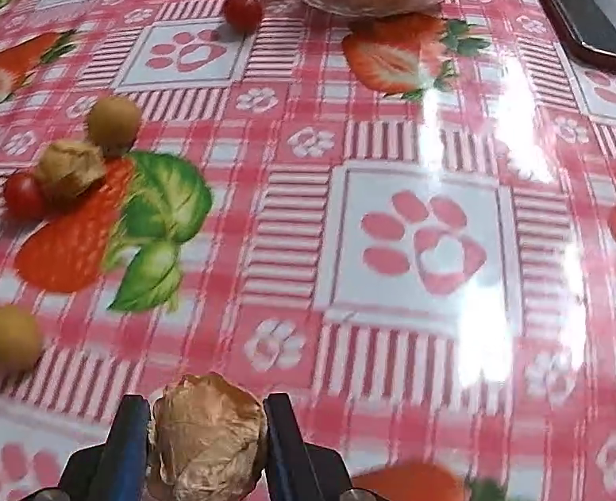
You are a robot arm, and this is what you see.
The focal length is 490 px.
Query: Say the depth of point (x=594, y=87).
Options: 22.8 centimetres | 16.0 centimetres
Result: 22.8 centimetres
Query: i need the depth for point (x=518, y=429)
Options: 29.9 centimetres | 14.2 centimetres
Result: 14.2 centimetres
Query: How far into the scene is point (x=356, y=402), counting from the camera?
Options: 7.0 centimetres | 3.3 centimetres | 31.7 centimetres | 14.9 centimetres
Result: 14.9 centimetres
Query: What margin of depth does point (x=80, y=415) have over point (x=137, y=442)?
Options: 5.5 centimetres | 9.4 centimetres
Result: 5.5 centimetres
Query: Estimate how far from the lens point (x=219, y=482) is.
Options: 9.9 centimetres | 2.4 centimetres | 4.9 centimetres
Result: 9.9 centimetres
